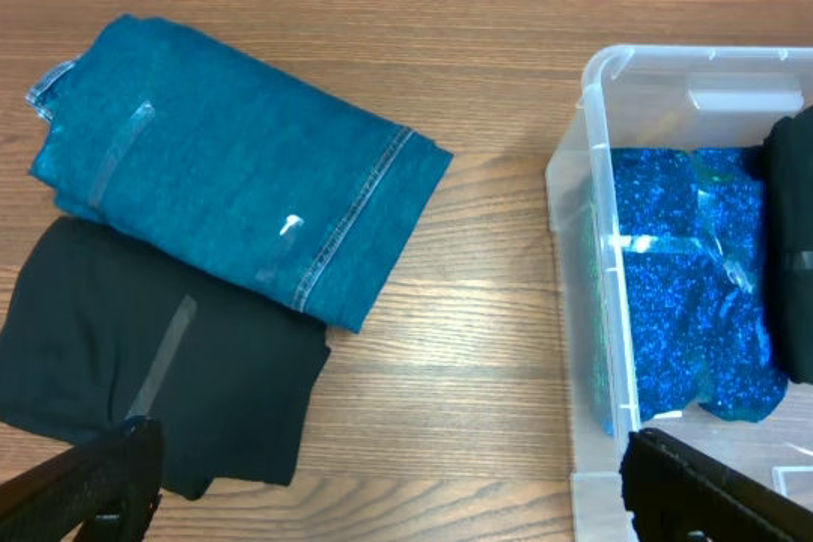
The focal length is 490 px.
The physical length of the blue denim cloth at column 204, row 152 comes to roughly 31.0 cm.
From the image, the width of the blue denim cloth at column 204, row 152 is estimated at 17.8 cm.
